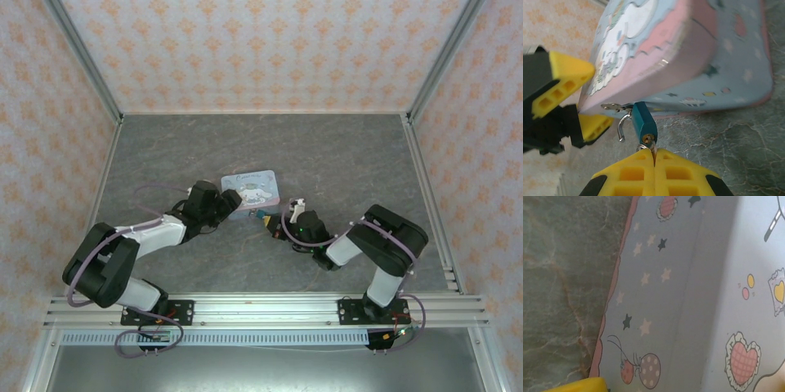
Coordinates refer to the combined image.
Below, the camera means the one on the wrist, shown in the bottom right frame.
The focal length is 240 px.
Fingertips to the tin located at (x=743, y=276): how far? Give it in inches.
2.0 in.
